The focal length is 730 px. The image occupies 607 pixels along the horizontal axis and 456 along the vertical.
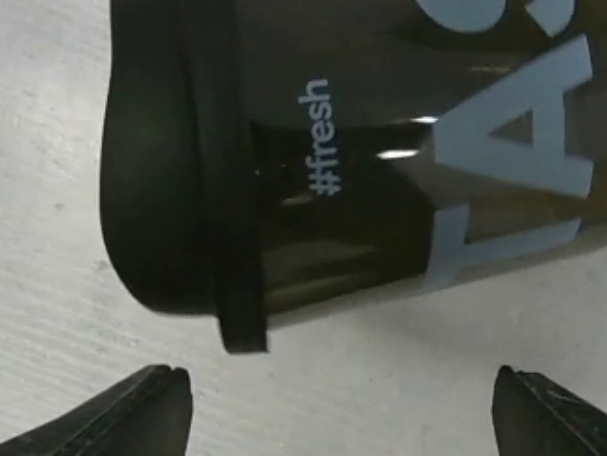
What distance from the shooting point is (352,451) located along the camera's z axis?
227mm

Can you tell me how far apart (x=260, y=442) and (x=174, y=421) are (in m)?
0.10

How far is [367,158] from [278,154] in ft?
0.05

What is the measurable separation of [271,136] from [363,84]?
0.02m

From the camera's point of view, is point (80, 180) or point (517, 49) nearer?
point (517, 49)

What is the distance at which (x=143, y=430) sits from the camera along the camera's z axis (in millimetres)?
115

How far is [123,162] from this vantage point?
0.11 m

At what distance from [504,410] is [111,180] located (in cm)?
8.2

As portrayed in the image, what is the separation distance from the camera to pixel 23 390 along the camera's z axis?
0.23 meters

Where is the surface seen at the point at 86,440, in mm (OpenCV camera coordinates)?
(-29, 28, 97)

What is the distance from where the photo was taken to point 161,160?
10.8 centimetres

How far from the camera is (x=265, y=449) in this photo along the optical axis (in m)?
0.23

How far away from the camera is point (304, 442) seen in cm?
22.8

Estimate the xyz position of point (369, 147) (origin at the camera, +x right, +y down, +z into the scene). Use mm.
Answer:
(10, -12, 114)

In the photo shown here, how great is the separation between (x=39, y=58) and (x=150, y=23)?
105 mm

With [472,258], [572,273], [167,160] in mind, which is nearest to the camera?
[167,160]

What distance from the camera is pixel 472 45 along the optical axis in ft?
0.40

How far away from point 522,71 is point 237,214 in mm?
54

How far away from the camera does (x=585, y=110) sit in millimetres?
126

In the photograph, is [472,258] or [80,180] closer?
[472,258]

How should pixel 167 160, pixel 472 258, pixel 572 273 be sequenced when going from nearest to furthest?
pixel 167 160 → pixel 472 258 → pixel 572 273

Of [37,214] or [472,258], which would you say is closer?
[472,258]

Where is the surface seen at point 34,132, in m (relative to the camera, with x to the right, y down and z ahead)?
(-0.075, -0.026, 0.208)
